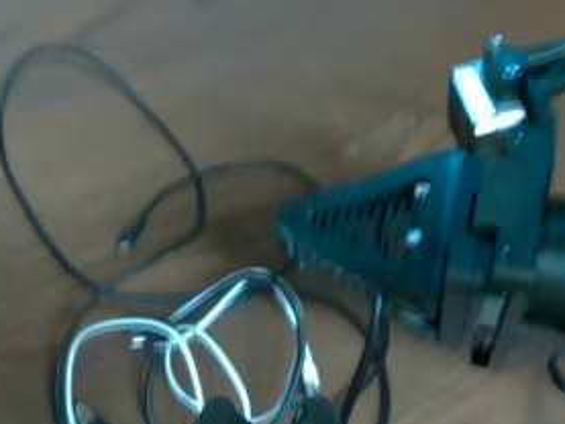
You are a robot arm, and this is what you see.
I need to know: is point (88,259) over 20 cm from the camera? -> Yes.
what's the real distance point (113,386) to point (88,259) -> About 9.1 cm.
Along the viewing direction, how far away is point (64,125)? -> About 51.1 cm.
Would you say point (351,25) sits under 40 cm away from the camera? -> No.
